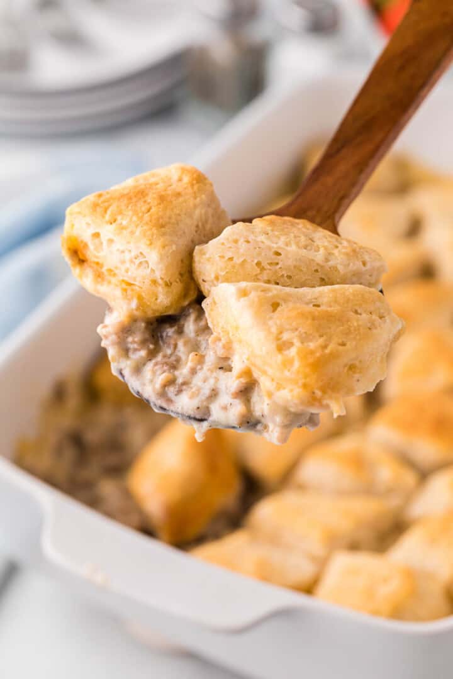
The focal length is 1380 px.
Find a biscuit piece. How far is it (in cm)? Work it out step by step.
Position in the image: (305, 339)
Edge pixels: (207, 319), (385, 355)
Span in the image = sqrt((385 - 207)^2 + (355 - 319)^2) = 182 px
Actual span ≈ 5.0 cm
Distance from the camera = focal length * actual span / span in the image = 1380 * 5.0 / 182 = 37.9 cm
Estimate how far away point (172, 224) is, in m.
0.407
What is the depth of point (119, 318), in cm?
41.3
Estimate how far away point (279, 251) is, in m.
0.400
